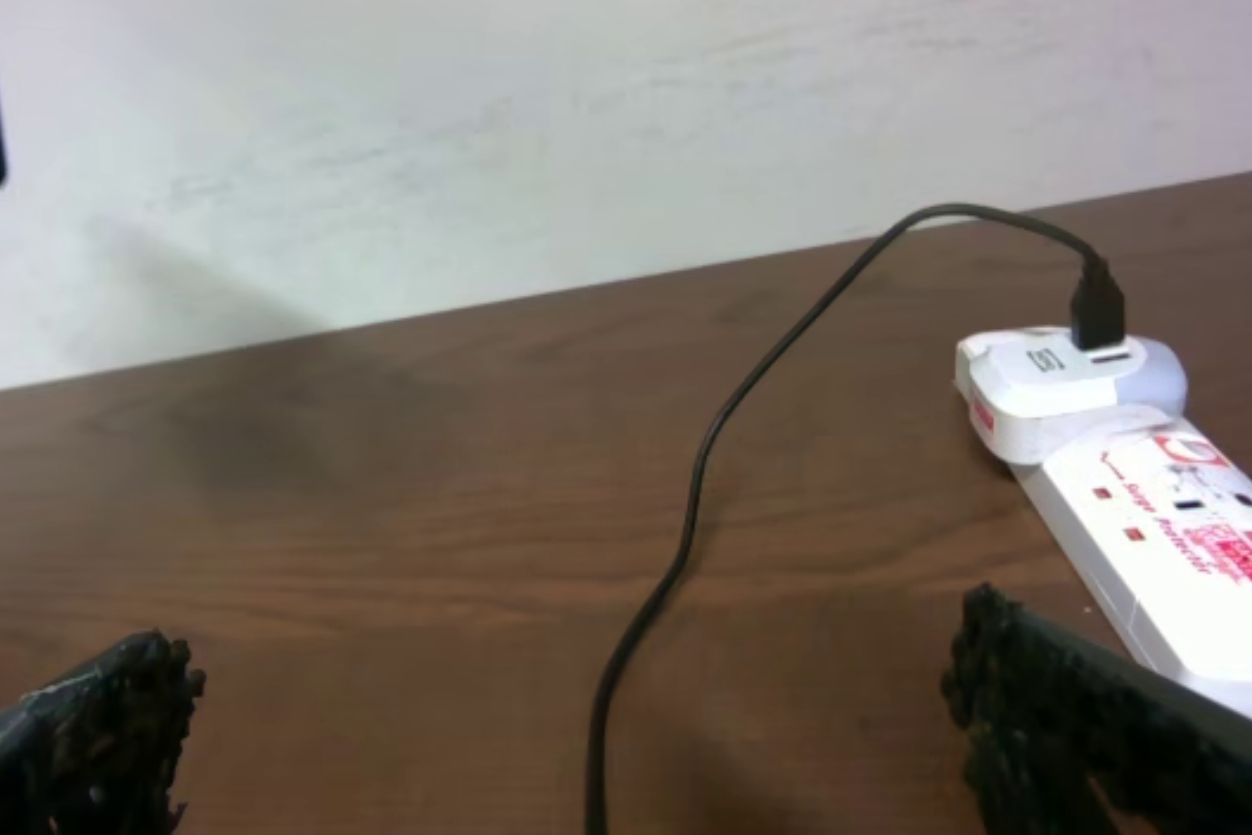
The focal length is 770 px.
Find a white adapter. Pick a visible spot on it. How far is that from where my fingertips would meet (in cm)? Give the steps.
Where the fingertips would meet: at (541, 686), depth ≈ 9.5 cm
White adapter: at (1179, 539), depth ≈ 24.9 cm
Ahead = object depth − fingertip depth = 24.9 − 9.5 = 15.4 cm
Right of the fingertips ≈ 20.9 cm
Down from the fingertips ≈ 1.0 cm
Distance = √(ahead² + right² + down²) = √(15.4² + 20.9² + 1.0²) = 26.0 cm
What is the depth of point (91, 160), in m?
0.621
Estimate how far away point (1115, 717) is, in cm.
6.6
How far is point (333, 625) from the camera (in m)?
0.359
